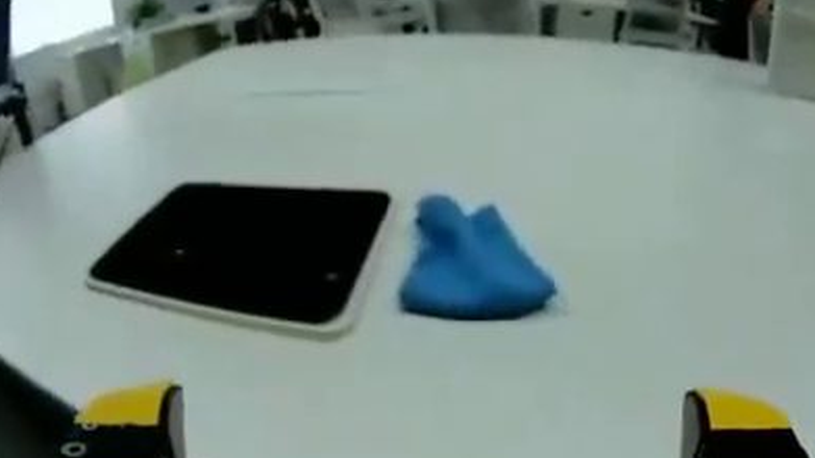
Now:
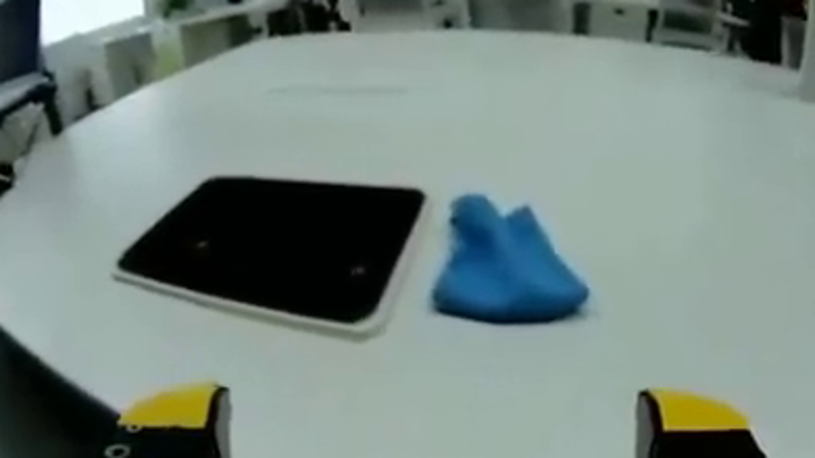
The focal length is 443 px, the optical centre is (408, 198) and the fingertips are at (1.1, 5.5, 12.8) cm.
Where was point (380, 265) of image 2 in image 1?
[348, 267]
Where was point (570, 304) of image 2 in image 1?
[537, 300]
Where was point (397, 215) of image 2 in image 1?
[363, 217]
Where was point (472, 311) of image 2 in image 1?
[439, 309]
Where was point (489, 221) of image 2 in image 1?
[454, 221]
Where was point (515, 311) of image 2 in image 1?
[483, 308]
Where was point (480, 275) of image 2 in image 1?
[447, 274]
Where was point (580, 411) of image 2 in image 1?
[553, 405]
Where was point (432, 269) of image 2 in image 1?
[398, 269]
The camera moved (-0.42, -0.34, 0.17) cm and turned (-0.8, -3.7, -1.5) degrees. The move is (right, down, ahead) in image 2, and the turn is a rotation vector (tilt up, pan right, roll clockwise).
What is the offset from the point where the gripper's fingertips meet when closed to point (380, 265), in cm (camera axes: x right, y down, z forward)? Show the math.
Same point in image 1: (348, 267)
Lens distortion: small
Without the rotation = (348, 267) rotated by (0.8, 3.7, 1.5) degrees = (375, 259)
Disparity in y = 259 - 265 = -6 px, too small to triangulate
Depth by eye ≈ 28.4 cm
Right of the camera = (x - centre x) * depth / focal length = (380 - 408) * 28.4 / 443 = -1.8 cm
Down from the camera = (y - centre y) * depth / focal length = (265 - 198) * 28.4 / 443 = 4.3 cm
From the fingertips = (right, down, depth) - fingertips = (-1.8, 4.3, 28.4) - (1.1, 5.5, 12.8) = (-2.9, -1.2, 15.6) cm
Between the fingers? no
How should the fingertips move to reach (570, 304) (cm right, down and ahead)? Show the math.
Same point in image 1: (537, 300)
Lens distortion: small
Without the rotation = (537, 300) rotated by (0.8, 3.7, 1.5) degrees = (565, 299)
Disparity in x = 565 - 570 = -5 px, too small to triangulate
Depth by eye ≈ 23.1 cm
Right of the camera ≈ 9.0 cm
Down from the camera ≈ 6.0 cm
From the fingertips = (right, down, depth) - fingertips = (9.0, 6.0, 23.1) - (1.1, 5.5, 12.8) = (7.9, 0.5, 10.3) cm
Between the fingers? no
